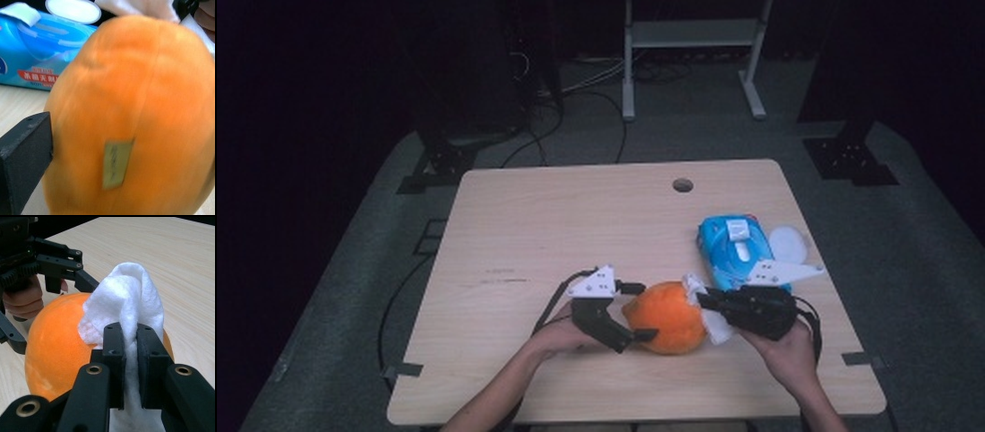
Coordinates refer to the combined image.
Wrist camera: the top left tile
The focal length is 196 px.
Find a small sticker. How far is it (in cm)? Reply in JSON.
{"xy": [117, 162], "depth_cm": 7.8}
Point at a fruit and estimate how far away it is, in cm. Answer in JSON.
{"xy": [135, 117], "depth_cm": 7.7}
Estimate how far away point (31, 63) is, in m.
0.225
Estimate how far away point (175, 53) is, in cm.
8.4
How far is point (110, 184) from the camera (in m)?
0.080
